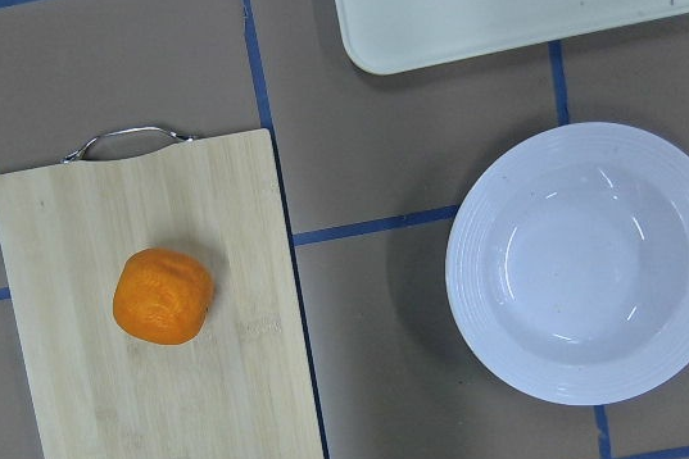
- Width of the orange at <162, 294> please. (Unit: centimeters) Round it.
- 7 cm.
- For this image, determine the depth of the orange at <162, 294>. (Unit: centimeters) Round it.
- 44 cm.
